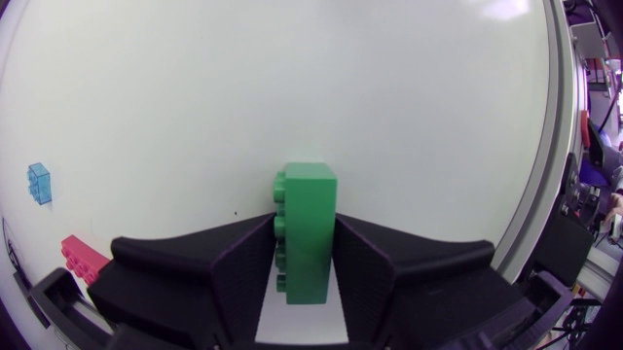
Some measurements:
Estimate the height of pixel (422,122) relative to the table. It's 0.000 m up.
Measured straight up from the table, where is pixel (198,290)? Its height is 0.076 m.
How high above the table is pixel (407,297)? It's 0.078 m up.
